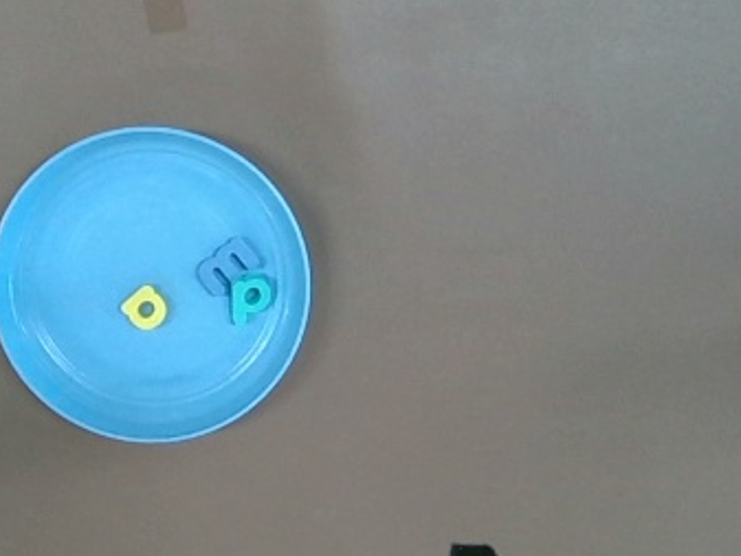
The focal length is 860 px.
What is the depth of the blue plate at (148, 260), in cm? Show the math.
Actual size ≈ 19.7 cm
Edge pixels: (149, 128), (149, 440)
Size in pixels = 440 − 128 = 312 px
Distance = focal length × actual size ÷ size in pixels = 860 × 19.7 ÷ 312 = 54.3 cm
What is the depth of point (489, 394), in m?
0.56
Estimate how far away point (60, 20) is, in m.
0.53
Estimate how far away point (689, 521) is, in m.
0.57
